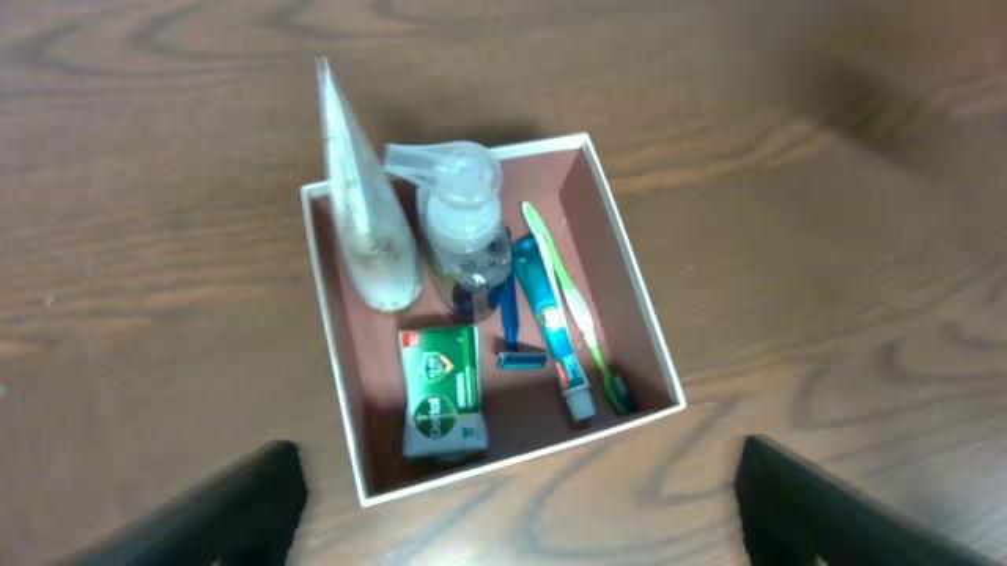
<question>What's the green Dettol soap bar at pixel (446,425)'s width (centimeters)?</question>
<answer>4.8 cm</answer>
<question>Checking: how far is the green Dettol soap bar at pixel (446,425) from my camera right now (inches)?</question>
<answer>13.2 in</answer>
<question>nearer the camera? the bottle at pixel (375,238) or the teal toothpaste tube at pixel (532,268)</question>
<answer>The bottle</answer>
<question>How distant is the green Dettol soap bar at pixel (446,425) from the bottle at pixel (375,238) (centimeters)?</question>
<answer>15.7 cm</answer>
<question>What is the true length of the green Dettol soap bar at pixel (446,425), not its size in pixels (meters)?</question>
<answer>0.086 m</answer>
